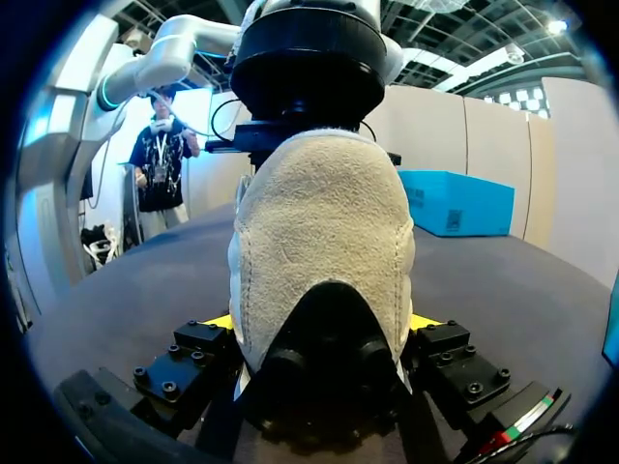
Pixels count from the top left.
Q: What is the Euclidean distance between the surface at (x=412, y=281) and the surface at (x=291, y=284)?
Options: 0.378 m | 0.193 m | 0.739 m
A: 0.193 m
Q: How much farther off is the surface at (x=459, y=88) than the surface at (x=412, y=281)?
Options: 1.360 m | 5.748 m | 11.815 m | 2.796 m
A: 2.796 m
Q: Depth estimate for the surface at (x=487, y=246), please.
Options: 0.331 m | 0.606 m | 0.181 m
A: 0.331 m
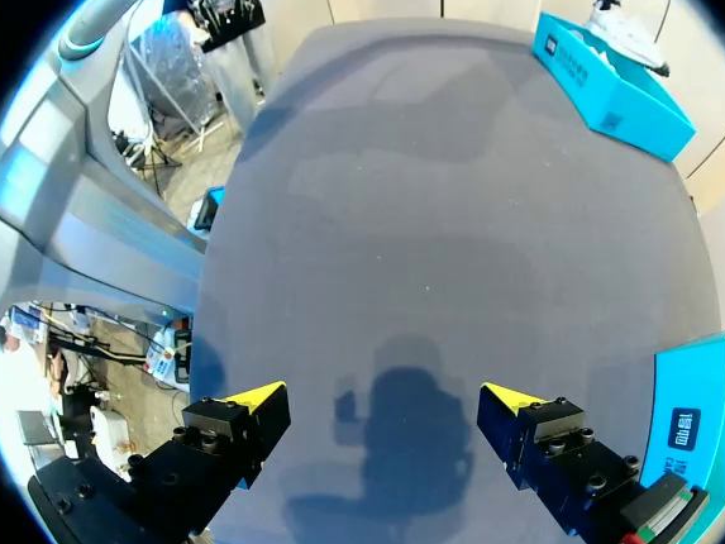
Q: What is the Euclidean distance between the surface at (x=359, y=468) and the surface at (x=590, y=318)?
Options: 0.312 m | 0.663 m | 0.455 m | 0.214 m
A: 0.312 m
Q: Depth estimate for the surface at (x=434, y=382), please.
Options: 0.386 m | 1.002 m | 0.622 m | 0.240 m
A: 0.240 m
